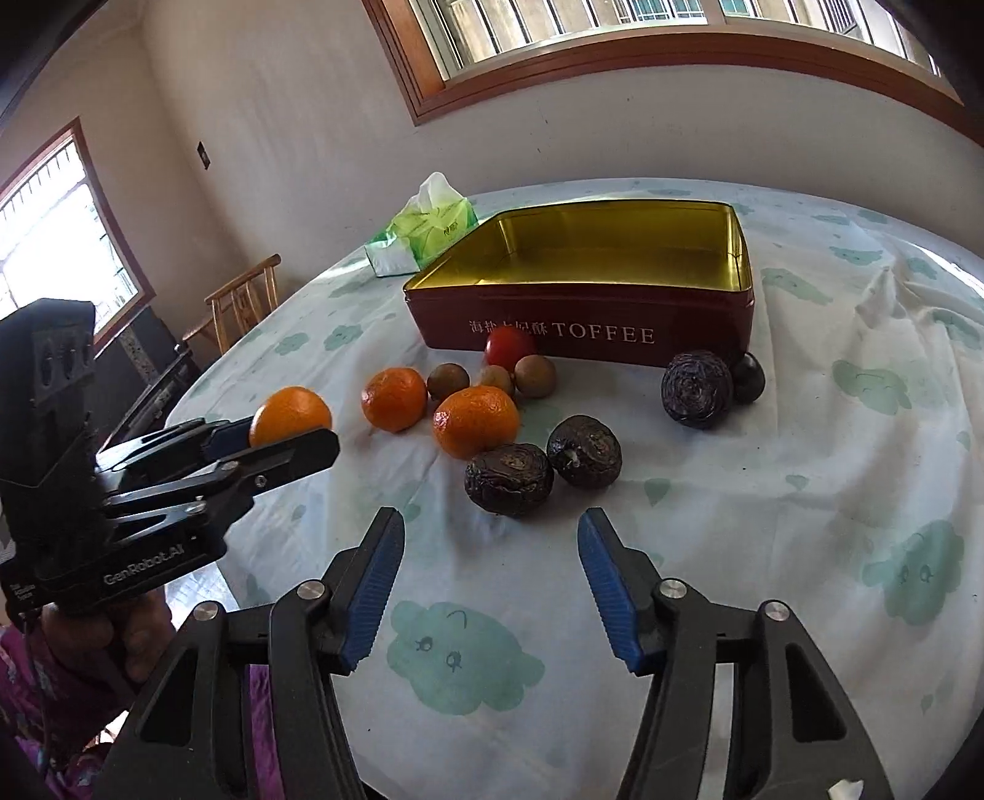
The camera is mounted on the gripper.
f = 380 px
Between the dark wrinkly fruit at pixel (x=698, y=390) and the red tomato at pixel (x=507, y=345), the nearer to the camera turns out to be the dark wrinkly fruit.
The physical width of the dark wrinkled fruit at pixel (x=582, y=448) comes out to 3.4 centimeters.
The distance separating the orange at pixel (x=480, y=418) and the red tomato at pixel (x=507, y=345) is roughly 6.3 centimeters.
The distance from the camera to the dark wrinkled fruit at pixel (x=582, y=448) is 15.0 centimeters.
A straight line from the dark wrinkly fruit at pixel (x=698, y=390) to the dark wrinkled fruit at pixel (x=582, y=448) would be 6.3 centimeters long.
